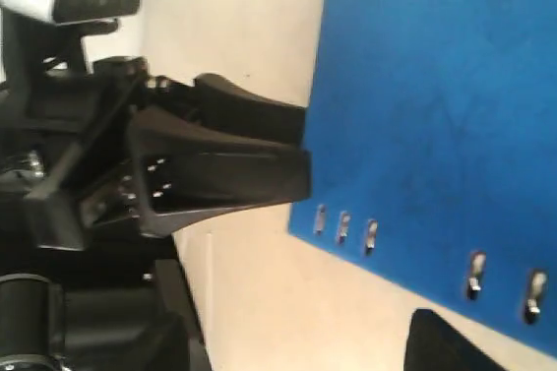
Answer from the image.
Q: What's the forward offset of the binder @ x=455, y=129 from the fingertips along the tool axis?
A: ~49 mm.
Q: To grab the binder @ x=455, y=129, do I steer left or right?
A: Right.
